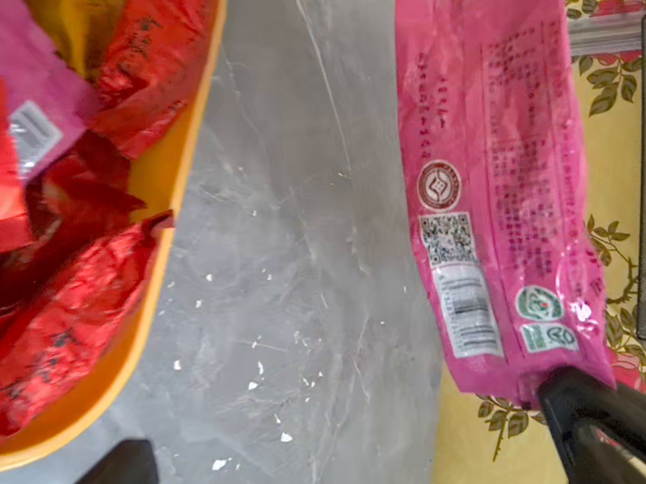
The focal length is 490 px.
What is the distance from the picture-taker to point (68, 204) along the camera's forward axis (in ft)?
0.668

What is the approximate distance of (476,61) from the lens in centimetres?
14.5

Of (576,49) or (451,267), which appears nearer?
(451,267)

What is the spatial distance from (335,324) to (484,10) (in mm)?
379

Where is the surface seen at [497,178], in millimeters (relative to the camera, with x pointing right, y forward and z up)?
(52, 143, 18)

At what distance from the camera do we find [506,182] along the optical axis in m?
0.142

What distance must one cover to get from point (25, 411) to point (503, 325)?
0.163m

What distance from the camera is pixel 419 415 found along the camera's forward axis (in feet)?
2.307

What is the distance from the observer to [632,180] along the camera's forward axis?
28.90 inches

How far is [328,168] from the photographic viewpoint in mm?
465

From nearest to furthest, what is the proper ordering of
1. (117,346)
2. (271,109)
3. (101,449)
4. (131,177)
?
(117,346)
(131,177)
(101,449)
(271,109)

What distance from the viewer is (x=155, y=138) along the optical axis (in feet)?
0.792

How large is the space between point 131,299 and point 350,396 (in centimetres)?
38.2

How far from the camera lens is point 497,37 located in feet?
0.466

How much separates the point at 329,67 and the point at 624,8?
0.589 meters

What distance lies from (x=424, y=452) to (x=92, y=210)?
637 mm

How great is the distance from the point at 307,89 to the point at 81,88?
25.5 cm

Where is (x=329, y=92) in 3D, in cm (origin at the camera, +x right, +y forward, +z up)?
(0.7, 45.9, 13.5)

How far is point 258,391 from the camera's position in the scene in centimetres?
40.5

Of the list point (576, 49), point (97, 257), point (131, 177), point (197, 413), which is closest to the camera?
point (97, 257)

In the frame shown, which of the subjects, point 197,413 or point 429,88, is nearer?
point 429,88

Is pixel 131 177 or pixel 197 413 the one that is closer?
pixel 131 177

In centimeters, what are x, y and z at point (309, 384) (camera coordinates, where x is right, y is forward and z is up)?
(-1.0, 46.5, -12.0)
